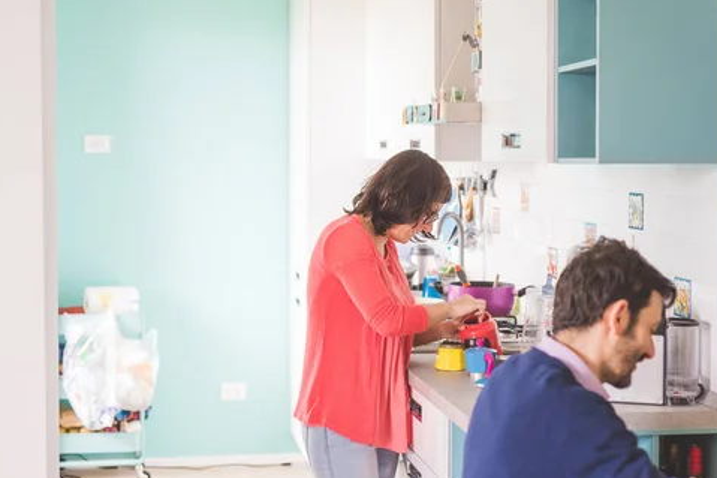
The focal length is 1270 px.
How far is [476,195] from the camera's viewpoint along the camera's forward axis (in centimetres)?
488

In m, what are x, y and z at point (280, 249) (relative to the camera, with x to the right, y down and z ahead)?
(-0.38, 0.05, 6.20)

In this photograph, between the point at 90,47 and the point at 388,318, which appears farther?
the point at 90,47

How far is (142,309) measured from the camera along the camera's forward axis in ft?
19.9

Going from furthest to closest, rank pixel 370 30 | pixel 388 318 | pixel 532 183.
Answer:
pixel 370 30, pixel 532 183, pixel 388 318

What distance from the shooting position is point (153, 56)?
6029 mm

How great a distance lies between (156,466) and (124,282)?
908mm

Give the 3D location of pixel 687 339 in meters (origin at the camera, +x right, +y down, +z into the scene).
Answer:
(0.77, 0.23, 2.94)

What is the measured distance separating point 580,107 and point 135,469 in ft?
11.5

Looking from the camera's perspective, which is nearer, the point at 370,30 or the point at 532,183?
the point at 532,183

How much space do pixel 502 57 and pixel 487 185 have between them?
3.71ft

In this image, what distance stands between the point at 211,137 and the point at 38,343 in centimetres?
368

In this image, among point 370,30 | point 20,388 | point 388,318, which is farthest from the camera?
point 370,30

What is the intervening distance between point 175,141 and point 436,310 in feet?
10.0

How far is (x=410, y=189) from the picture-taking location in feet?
10.3

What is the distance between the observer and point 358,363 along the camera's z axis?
10.5 ft

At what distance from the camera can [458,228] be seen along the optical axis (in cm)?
491

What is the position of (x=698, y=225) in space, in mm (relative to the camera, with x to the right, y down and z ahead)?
(804, -32, 2990)

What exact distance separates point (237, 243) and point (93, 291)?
75 centimetres

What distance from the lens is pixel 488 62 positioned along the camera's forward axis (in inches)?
151

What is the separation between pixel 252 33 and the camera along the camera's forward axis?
6102 millimetres

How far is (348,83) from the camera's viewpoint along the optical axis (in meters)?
5.56

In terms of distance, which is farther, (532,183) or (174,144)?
(174,144)
